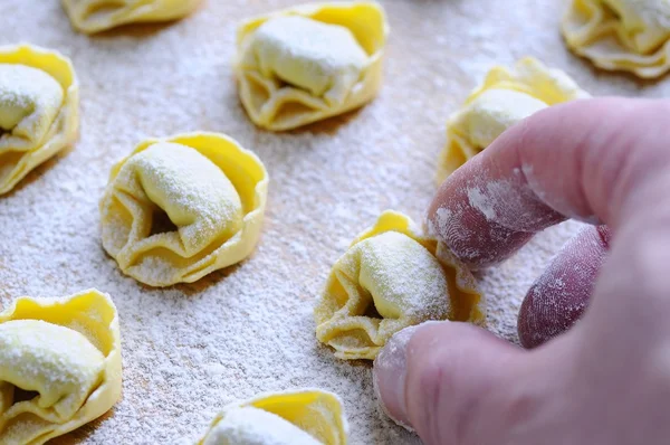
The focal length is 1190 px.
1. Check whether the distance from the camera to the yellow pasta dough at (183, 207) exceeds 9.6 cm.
Yes
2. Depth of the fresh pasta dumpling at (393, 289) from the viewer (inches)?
The fresh pasta dumpling at (393, 289) sits about 8.4 in away.
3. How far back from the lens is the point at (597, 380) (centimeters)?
It's roughly 16.1 cm from the lens.
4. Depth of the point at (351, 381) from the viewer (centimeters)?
Somewhere near 21.7 cm.
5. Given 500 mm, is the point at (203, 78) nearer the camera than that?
Yes
